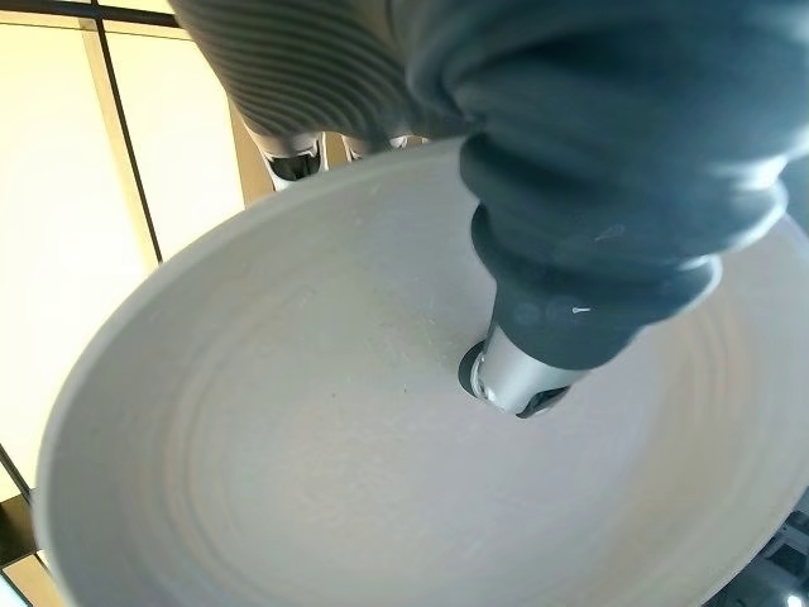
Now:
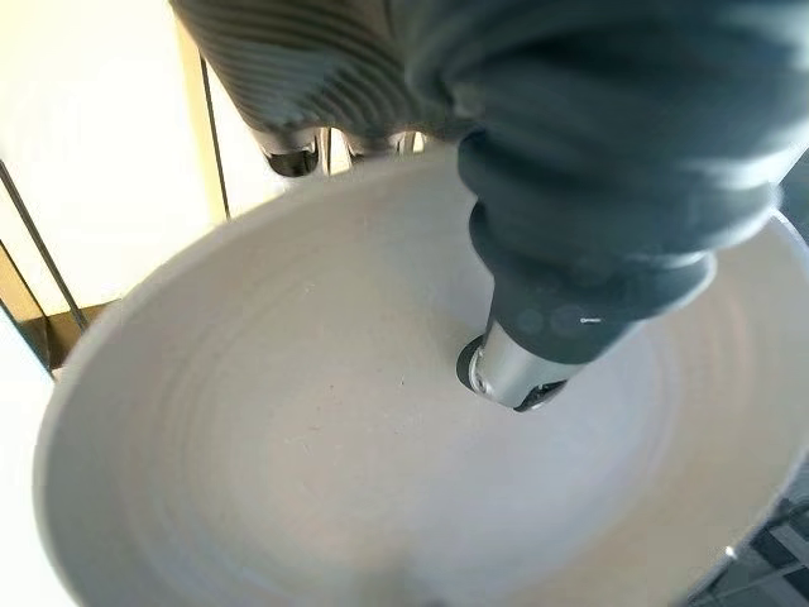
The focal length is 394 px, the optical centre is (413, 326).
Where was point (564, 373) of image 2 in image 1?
on the gripper
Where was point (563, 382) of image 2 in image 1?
on the gripper
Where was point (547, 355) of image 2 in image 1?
on the gripper
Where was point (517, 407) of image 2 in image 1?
on the gripper
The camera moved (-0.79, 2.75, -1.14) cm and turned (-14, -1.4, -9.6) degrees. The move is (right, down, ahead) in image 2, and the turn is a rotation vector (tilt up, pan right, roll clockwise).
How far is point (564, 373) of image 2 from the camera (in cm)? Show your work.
In image 1: it moves with the camera, so can't triangulate
Depth by eye ≈ 8.8 cm
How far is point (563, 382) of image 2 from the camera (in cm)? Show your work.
In image 1: it moves with the camera, so can't triangulate
Depth by eye ≈ 9.7 cm
